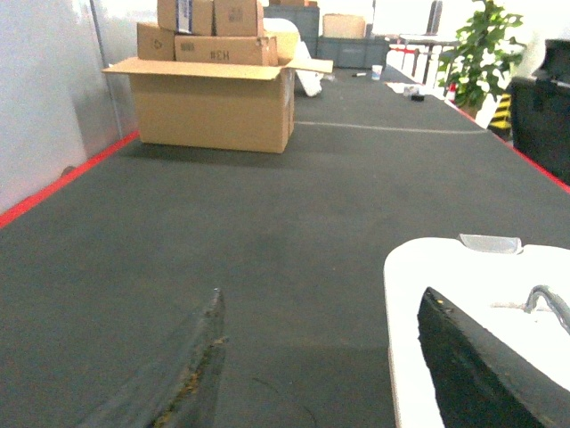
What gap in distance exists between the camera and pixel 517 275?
35.4 cm

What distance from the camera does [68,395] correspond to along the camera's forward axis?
40.9 cm

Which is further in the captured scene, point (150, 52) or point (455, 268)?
point (150, 52)

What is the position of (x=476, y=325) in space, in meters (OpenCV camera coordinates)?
(0.042, 0.023, 0.082)

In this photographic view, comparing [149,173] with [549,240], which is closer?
[549,240]

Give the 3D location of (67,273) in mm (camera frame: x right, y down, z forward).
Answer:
(-376, 85, 594)

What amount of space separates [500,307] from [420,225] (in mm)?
471

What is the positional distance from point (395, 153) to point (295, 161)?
33.3cm

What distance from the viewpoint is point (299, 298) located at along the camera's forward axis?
55.4 cm

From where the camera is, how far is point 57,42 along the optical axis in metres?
0.891

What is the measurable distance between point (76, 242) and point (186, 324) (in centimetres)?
70.2

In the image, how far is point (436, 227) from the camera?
75.4 centimetres

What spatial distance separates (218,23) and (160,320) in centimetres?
86.2

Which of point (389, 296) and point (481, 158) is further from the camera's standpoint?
point (481, 158)

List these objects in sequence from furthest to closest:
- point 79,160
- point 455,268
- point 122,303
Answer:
point 79,160, point 122,303, point 455,268

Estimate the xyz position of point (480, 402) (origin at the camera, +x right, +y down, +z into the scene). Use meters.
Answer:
(0.037, 0.036, 0.071)

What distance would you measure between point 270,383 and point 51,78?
911 millimetres

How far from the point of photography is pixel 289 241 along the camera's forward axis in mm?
692

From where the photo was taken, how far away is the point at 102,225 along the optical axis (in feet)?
2.380

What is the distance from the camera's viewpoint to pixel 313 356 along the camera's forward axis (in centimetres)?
46.1

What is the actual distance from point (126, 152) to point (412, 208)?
2.735 feet

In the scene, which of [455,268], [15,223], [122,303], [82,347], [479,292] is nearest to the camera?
[479,292]

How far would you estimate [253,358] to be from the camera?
0.455 m
